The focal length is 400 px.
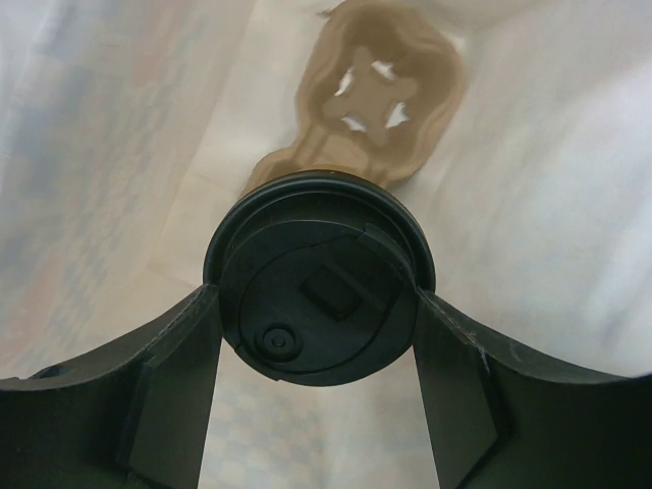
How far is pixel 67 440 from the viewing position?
58 mm

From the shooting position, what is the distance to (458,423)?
0.319 ft

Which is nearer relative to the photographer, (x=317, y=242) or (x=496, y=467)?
(x=496, y=467)

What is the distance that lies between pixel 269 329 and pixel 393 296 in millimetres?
46

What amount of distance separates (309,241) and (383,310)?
0.120ft

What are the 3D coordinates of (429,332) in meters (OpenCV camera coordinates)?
(0.032, 0.026, 0.123)

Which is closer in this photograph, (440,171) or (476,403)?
(476,403)

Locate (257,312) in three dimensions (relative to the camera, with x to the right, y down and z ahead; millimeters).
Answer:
(-25, 23, 143)

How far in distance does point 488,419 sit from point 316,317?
7.4cm

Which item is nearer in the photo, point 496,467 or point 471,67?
point 496,467

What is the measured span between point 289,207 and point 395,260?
0.130 ft

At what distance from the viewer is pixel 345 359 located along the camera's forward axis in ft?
0.493

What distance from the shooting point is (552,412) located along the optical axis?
0.191 ft

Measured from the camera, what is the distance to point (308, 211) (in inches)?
5.18

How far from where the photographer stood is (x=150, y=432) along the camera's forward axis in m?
0.083

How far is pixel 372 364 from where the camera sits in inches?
5.93

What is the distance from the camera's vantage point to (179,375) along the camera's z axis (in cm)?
10.0
